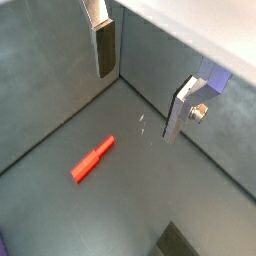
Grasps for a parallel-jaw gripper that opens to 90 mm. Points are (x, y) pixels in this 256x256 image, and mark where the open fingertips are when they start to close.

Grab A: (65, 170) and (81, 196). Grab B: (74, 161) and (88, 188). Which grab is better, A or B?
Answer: B

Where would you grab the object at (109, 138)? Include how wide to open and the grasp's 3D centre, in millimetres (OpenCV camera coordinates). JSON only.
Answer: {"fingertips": [[89, 151], [101, 167]], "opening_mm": 39, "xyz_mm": [-61, 47, 323]}

